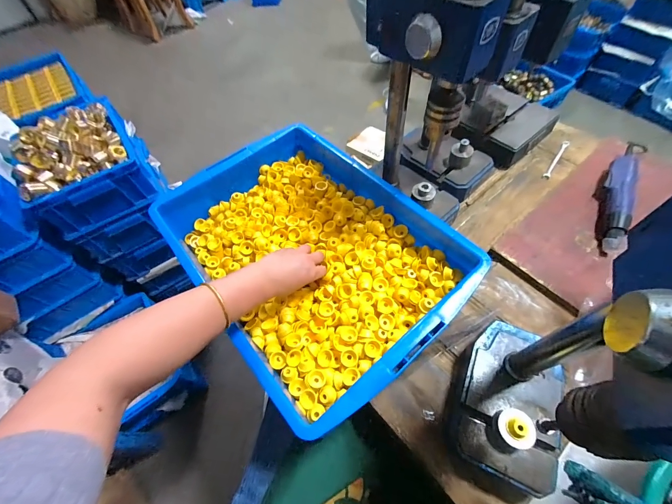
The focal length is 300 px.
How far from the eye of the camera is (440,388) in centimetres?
45.1

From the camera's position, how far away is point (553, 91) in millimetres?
1526

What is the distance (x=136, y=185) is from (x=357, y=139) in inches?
36.78

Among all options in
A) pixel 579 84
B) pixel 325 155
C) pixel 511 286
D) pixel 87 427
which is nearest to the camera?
pixel 87 427

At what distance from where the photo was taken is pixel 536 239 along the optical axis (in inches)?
21.82

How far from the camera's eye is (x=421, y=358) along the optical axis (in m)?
0.481

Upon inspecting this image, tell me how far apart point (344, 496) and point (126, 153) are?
2.848 feet

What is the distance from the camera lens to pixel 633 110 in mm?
1462

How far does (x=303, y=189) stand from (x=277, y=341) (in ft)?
0.989

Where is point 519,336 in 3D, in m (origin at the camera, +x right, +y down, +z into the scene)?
(0.270, 0.125, 0.443)

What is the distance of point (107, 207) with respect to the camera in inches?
30.55

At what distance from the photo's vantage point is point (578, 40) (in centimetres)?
145.1

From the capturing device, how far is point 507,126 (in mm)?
679

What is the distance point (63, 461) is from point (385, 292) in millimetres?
392

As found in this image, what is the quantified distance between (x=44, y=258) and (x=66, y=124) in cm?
34.9

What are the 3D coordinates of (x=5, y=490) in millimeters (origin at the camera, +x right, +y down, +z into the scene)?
(-182, 132, 166)

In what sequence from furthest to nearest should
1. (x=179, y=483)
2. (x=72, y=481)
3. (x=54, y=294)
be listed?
1. (x=179, y=483)
2. (x=54, y=294)
3. (x=72, y=481)

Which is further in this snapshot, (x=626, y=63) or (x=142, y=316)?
(x=626, y=63)

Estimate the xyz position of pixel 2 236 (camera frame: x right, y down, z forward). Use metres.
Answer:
(-0.754, -0.034, 0.679)

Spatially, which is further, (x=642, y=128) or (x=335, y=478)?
(x=642, y=128)

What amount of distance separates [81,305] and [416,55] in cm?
109.3

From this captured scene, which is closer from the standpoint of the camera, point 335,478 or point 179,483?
point 335,478

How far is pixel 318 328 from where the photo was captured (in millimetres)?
476
